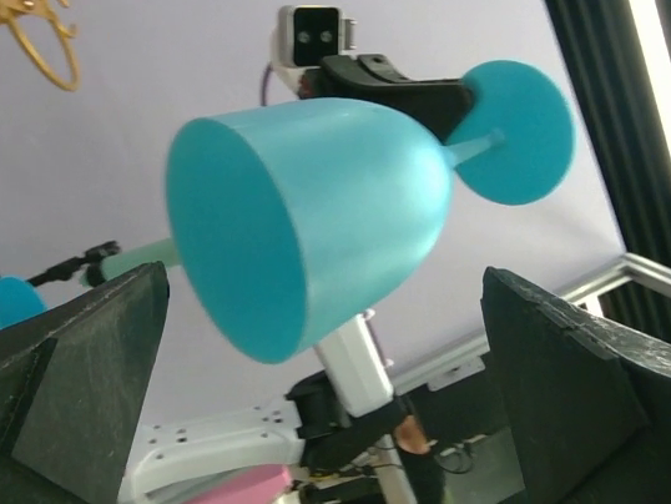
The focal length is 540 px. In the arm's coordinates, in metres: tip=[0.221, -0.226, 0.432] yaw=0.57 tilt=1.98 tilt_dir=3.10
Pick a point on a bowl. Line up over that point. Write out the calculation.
Bowl: pixel (302, 230)
Where the gripper would land: (320, 272)
Gap right in the picture ≈ -0.012 m
Gap up in the picture ≈ -0.009 m, after correcting for the viewing angle (in raw pixels, the point is above the landing spot)
Picture right, in the arm's axes = (cos(yaw), sin(yaw)) = (cos(0.57), sin(0.57)) = (0.842, 0.540)
Picture up, in the arm's axes = (-sin(yaw), cos(yaw)) = (-0.540, 0.842)
Move = gap right × picture right + gap up × picture up = -0.012 × (0.842, 0.540) + (-0.009) × (-0.540, 0.842) = (-0.005, -0.014) m
Target = tip + move = (0.221, -0.226) + (-0.005, -0.014) = (0.216, -0.240) m
Length of the move = √((-0.005)² + (-0.014)²) = 0.015 m
Lined up before the move (within 0.02 m)? 0.015 < 0.02, so yes
